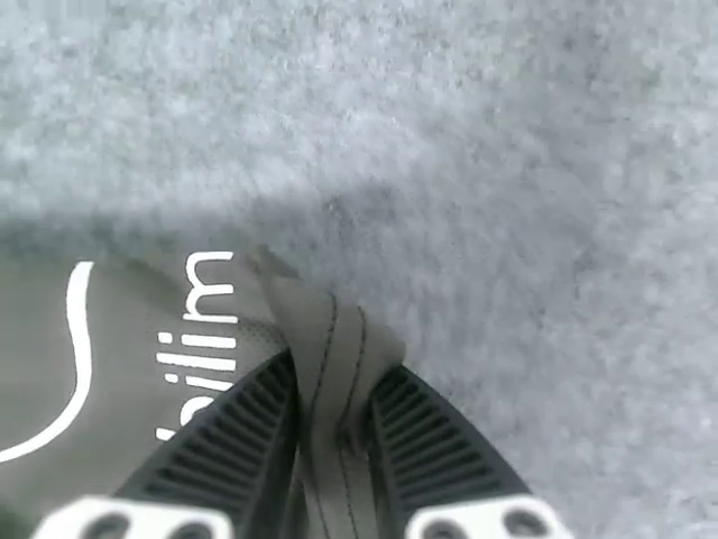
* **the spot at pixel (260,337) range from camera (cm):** 14
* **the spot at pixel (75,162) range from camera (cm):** 15
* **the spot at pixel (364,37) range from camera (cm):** 16
